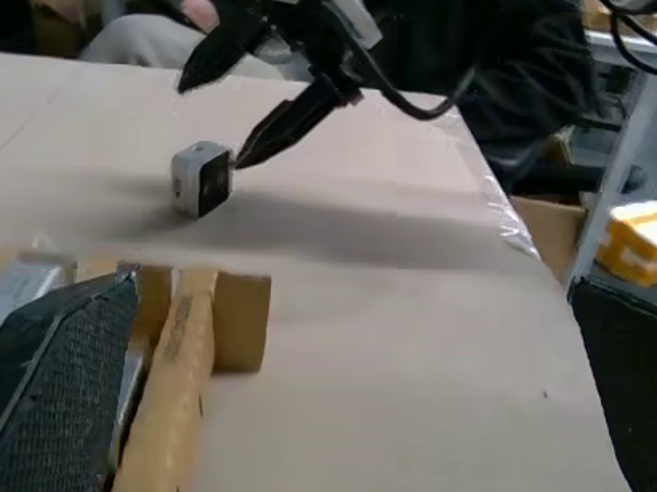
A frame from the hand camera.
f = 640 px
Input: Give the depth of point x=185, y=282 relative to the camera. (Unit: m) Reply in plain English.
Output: Point x=185, y=282 sits 0.277 m from the camera.
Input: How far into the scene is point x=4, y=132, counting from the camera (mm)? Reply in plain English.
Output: Point x=4, y=132 sits 489 mm from the camera.
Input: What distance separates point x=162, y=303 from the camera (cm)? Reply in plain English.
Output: In camera coordinates, point x=162, y=303 has a depth of 27.6 cm.
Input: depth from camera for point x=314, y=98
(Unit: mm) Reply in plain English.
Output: Point x=314, y=98 lies at roughly 364 mm from the camera.
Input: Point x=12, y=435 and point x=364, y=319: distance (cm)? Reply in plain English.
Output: Between point x=12, y=435 and point x=364, y=319, the distance is 27.0 cm.
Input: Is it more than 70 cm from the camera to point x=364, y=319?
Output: No
